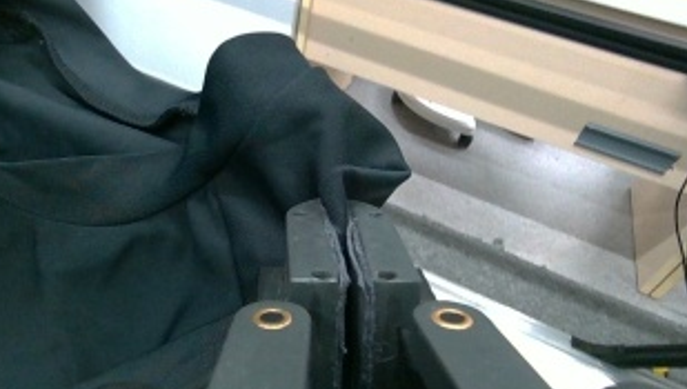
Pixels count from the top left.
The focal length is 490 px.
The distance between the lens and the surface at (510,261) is 1.4 m.
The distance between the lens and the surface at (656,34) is 0.9 m.
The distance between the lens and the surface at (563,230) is 1.6 m.
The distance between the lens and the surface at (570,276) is 1.4 m.
